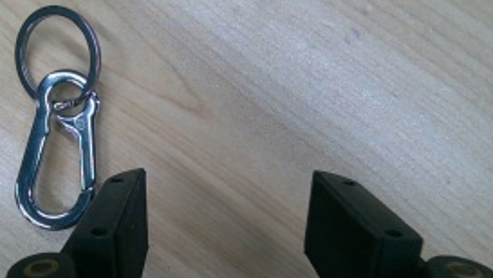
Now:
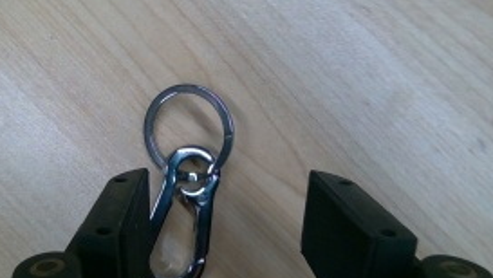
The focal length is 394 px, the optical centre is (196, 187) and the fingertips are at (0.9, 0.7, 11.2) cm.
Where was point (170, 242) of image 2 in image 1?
[53, 174]
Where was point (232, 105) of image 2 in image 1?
[102, 30]
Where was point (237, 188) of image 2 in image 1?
[119, 111]
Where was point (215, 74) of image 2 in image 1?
[83, 3]
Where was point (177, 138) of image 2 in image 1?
[46, 66]
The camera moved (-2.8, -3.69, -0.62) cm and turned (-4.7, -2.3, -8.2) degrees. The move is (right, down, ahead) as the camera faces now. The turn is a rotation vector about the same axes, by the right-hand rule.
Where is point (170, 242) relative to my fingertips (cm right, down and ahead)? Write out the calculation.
Match in image 1: (53, 174)
Lens distortion: small
Corrected for the turn = (53, 174) rotated by (4.7, 2.3, 8.2) degrees = (75, 123)
Shift in y = 123 - 242 = -119 px
Pixels from centre = 123 - 187 = -64 px
Depth = (focal length × move down - pixels from centre × move ahead) / shift = (394 × (-3.69) - (-64) × (-0.62)) / (-119) = (-1453.86 - 39.68) / (-119) = -1493.54 / (-119) = 12.6 cm
Right of the camera = (x - centre x) × depth / focal length = (170 - 196) × 12.6 / 394 = -0.8 cm
Down from the camera = (y - centre y) × depth / focal length = (242 - 187) × 12.6 / 394 = 1.8 cm
From the fingertips = (right, down, depth) - fingertips = (-0.8, 1.8, 12.6) - (0.9, 0.7, 11.2) = (-1.7, 1.1, 1.4) cm
Between the fingers? maybe
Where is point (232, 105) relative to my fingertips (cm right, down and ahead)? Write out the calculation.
Match in image 1: (102, 30)
Lens distortion: small
Corrected for the turn = (102, 30) rotated by (4.7, 2.3, 8.2) degrees = (142, -19)
Shift in y = -19 - 105 = -124 px
Pixels from centre = -19 - 187 = -206 px
Depth = (focal length × move down - pixels from centre × move ahead) / shift = (394 × (-3.69) - (-206) × (-0.62)) / (-124) = (-1453.86 - 127.72) / (-124) = -1581.58 / (-124) = 12.8 cm
Right of the camera = (x - centre x) × depth / focal length = (232 - 196) × 12.8 / 394 = 1.2 cm
Down from the camera = (y - centre y) × depth / focal length = (105 - 187) × 12.8 / 394 = -2.7 cm
From the fingertips = (right, down, depth) - fingertips = (1.2, -2.7, 12.8) - (0.9, 0.7, 11.2) = (0.3, -3.4, 1.6) cm
Between the fingers? no
